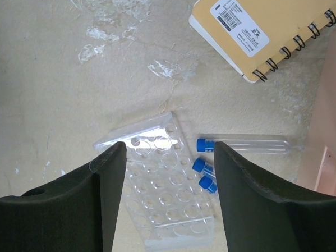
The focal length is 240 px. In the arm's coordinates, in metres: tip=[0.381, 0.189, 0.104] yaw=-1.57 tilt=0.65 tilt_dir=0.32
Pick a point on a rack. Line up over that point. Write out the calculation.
Rack: pixel (171, 201)
Going straight down, the gripper lands at: (193, 111)
Offset right in the image ≈ -0.023 m
Offset up in the image ≈ -0.107 m
Image right, in the arm's axes = (cos(yaw), sin(yaw)) = (cos(-1.57), sin(-1.57)) = (0.001, -1.000)
Image up, in the arm's axes = (-sin(yaw), cos(yaw)) = (1.000, 0.001)
Move = offset right × image right + offset up × image up = -0.023 × (0.001, -1.000) + (-0.107) × (1.000, 0.001) = (-0.107, 0.023) m
New position = tip + move = (0.381, 0.189) + (-0.107, 0.023) = (0.274, 0.212) m
Length of the move = √((-0.107)² + 0.023²) = 0.109 m
Lined up to begin with (within 0.02 m)? 0.109 ≥ 0.02, so no
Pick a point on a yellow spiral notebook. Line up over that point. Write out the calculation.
Yellow spiral notebook: pixel (272, 27)
Going straight down, the gripper lands at: (193, 111)
Offset right in the image ≈ 0.062 m
Offset up in the image ≈ 0.073 m
Image right, in the arm's axes = (cos(yaw), sin(yaw)) = (cos(-1.57), sin(-1.57)) = (0.001, -1.000)
Image up, in the arm's axes = (-sin(yaw), cos(yaw)) = (1.000, 0.001)
Move = offset right × image right + offset up × image up = 0.062 × (0.001, -1.000) + 0.073 × (1.000, 0.001) = (0.073, -0.062) m
New position = tip + move = (0.381, 0.189) + (0.073, -0.062) = (0.454, 0.127) m
Length of the move = √(0.073² + (-0.062)²) = 0.096 m
Lined up to begin with (within 0.02 m)? 0.096 ≥ 0.02, so no
